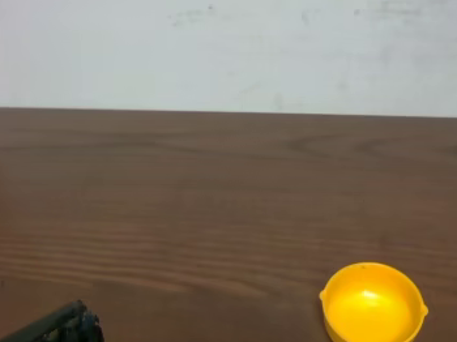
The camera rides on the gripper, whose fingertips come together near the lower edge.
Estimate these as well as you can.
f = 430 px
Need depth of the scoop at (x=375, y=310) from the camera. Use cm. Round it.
29
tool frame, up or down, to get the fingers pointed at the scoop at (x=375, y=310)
down
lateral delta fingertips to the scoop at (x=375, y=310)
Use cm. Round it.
6 right
